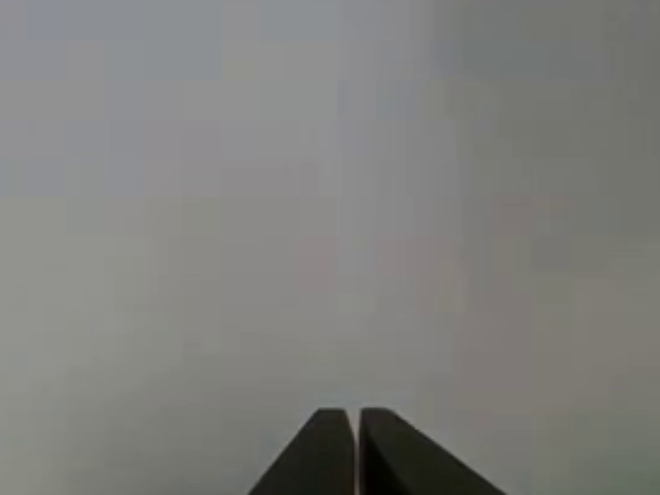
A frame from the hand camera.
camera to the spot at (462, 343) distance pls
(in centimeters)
I'd say 24.0 centimeters.
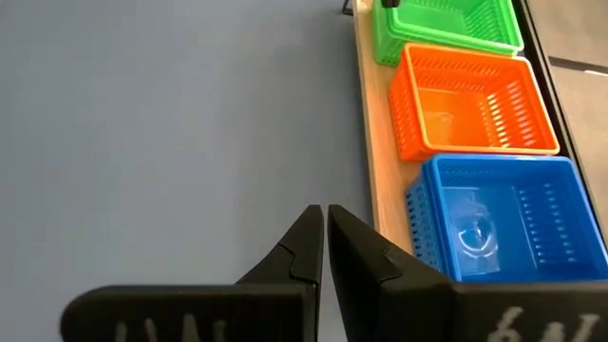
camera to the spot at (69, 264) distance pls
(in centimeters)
I'd say 27.0 centimeters.
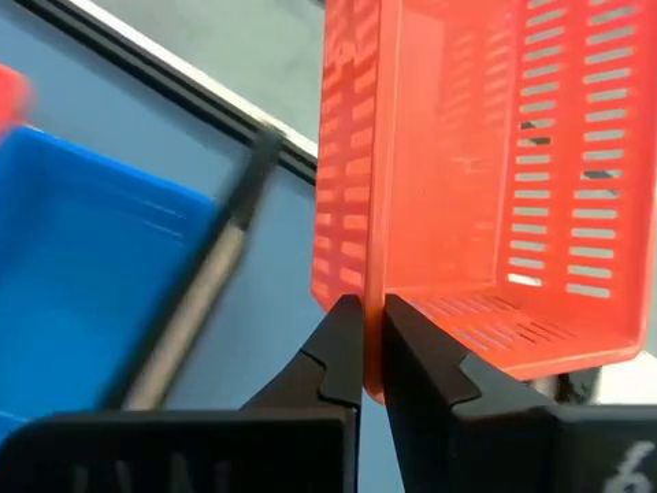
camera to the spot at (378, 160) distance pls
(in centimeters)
I'd say 10.4 centimeters.
